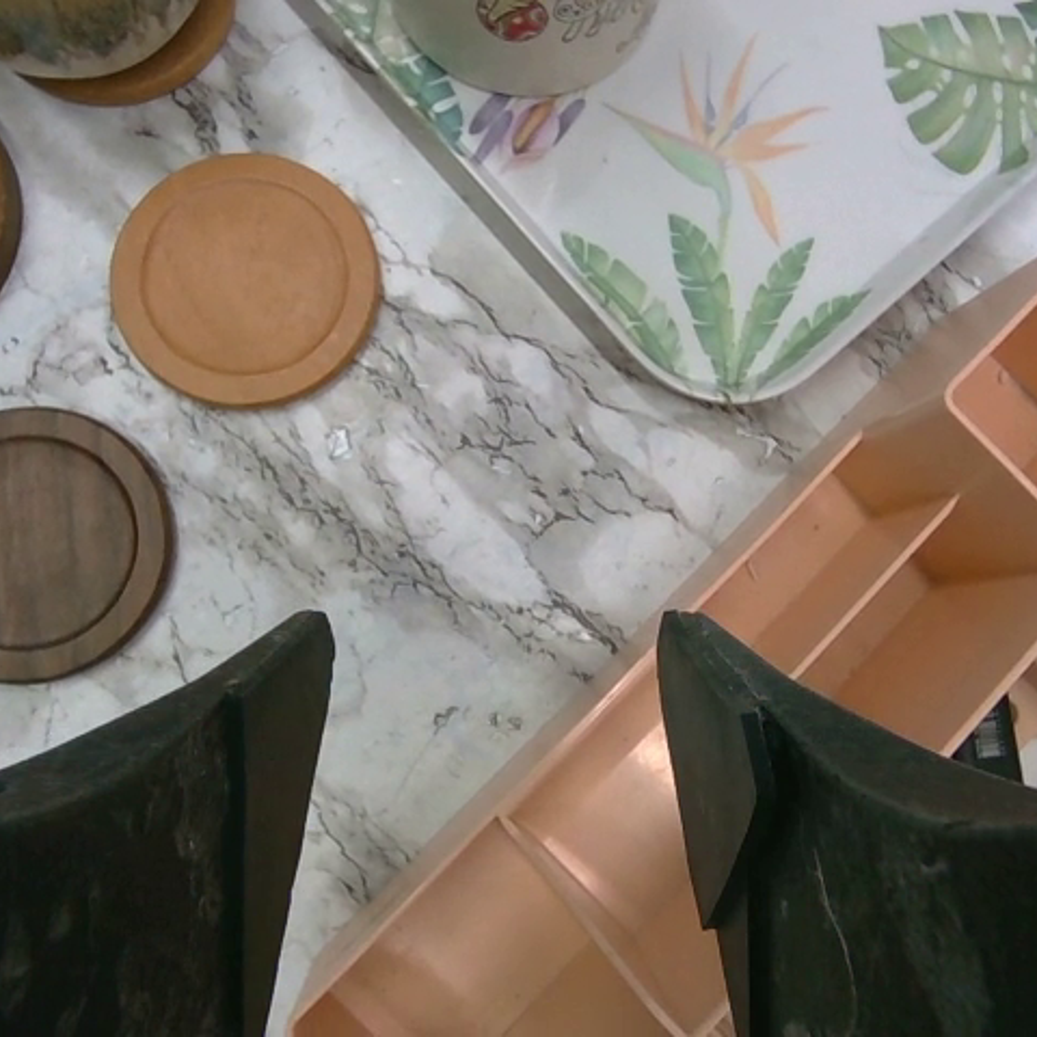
the coaster seen at (243, 260) physical width: 89 mm.
depth to the coaster seen at (243, 260): 289 mm.
